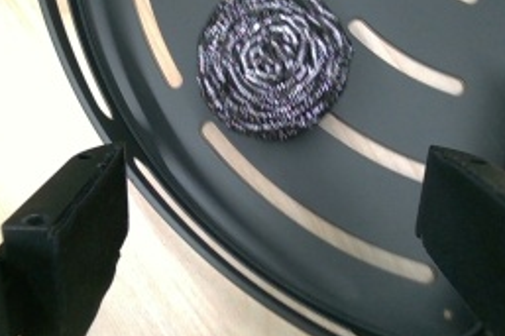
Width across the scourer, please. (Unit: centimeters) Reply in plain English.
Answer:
The physical width of the scourer comes out to 5.7 cm.
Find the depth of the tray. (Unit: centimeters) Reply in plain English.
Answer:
From the viewpoint of this photo, the tray is 18.7 cm away.
